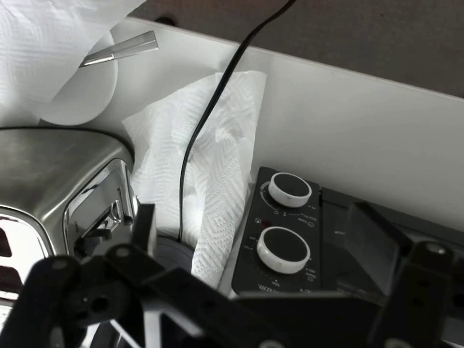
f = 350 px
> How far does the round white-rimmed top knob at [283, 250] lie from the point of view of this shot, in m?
0.286 meters
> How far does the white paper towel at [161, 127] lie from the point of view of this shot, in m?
0.414 meters
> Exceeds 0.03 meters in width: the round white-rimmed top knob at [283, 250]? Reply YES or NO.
YES
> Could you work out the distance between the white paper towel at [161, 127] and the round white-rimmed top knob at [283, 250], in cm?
20.4 centimeters
